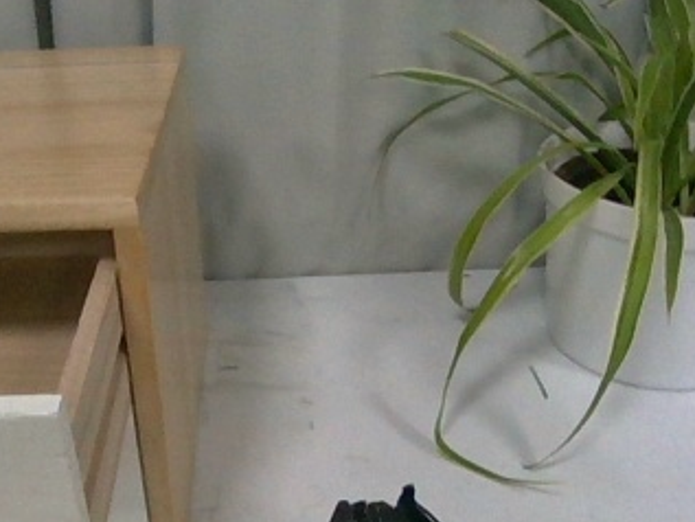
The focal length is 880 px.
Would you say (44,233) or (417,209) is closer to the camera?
(44,233)

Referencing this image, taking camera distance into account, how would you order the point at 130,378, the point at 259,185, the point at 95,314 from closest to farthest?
the point at 95,314, the point at 130,378, the point at 259,185

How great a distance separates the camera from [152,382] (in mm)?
365

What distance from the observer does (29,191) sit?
334 millimetres

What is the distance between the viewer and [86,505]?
10.24 inches

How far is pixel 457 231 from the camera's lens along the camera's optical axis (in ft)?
2.415

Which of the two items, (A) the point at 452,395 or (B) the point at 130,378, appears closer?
(B) the point at 130,378

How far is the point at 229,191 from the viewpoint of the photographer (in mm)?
689

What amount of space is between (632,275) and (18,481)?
0.382 m

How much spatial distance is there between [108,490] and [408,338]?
0.376 metres

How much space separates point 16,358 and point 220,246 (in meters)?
0.349

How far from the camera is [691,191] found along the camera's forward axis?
612 mm

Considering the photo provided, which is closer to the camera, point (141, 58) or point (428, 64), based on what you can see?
point (141, 58)

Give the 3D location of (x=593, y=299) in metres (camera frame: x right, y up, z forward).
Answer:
(0.163, -0.027, 0.603)

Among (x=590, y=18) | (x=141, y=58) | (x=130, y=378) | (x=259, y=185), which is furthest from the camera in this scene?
(x=259, y=185)

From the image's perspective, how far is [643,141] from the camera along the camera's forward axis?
1.758 ft

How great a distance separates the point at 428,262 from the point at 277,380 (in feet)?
0.663

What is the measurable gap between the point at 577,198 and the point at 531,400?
141mm

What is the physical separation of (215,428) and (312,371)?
9.2 cm

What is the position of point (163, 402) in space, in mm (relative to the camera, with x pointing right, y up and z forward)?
(-81, -62, 374)

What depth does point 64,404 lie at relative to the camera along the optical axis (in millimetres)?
239

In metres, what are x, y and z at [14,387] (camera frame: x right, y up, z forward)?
(-0.141, -0.053, 0.356)

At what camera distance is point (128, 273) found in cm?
34.0
